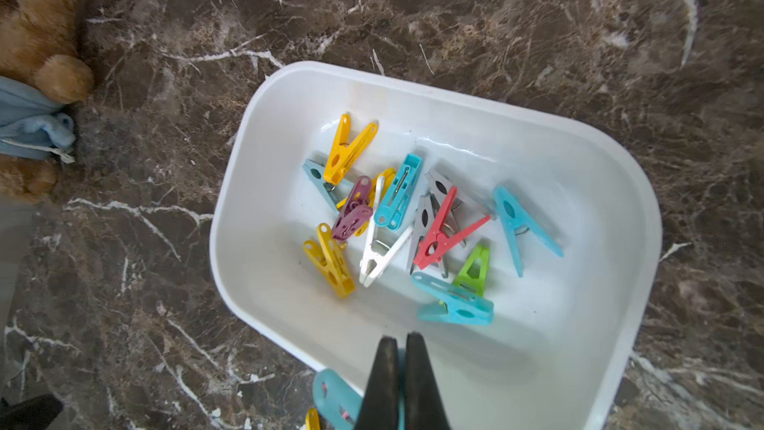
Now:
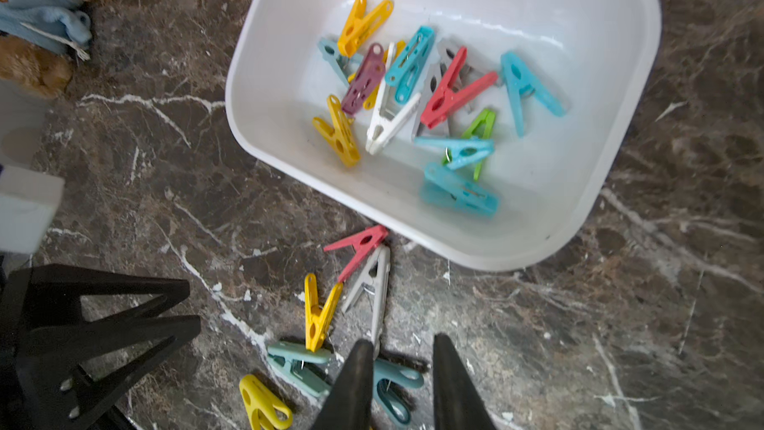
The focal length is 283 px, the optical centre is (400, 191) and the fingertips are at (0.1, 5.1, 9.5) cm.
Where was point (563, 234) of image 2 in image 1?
out of view
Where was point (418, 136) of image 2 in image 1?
[413, 272]
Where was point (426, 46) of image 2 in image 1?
[414, 177]
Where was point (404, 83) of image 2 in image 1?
[394, 221]
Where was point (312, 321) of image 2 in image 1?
out of view
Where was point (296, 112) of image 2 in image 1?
[286, 234]
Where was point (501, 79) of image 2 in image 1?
[494, 214]
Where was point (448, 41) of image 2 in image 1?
[436, 170]
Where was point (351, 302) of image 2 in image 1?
out of view
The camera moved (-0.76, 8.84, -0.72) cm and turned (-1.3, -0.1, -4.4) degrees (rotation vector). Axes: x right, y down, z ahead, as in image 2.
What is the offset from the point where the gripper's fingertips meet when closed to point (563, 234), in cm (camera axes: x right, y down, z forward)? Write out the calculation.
In image 1: out of view, so can't triangulate
Estimated depth ≈ 13.2 cm
Right of the camera = (x − centre x) × depth ÷ focal length = (563 − 400) × 13.2 ÷ 283 = 7.6 cm
Down from the camera = (y − centre y) × depth ÷ focal length = (234 − 191) × 13.2 ÷ 283 = 2.0 cm
From the fingertips = (right, down, depth) − fingertips = (7.6, 2.0, 13.2) − (0.1, 5.1, 9.5) = (7.5, -3.1, 3.7) cm
Would closing now pinch that exact spot? no
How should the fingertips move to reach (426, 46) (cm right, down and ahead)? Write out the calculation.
In image 1: (414, 177)
Lens distortion: small, but non-square pixels can throw off triangulation
Estimated depth ≈ 21.7 cm
Right of the camera ≈ 1.9 cm
Down from the camera ≈ -10.3 cm
From the fingertips = (right, down, depth) − fingertips = (1.9, -10.3, 21.7) − (0.1, 5.1, 9.5) = (1.8, -15.4, 12.2) cm
Would closing now pinch that exact spot? no
